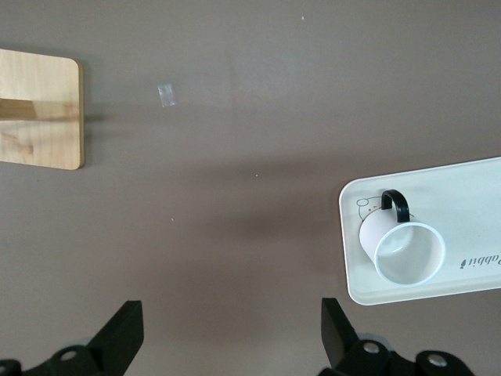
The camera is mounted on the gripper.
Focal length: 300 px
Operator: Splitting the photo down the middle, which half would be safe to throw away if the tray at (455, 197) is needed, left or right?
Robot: left
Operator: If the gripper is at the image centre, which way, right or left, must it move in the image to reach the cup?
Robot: right
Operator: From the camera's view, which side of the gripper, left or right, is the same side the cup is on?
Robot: right
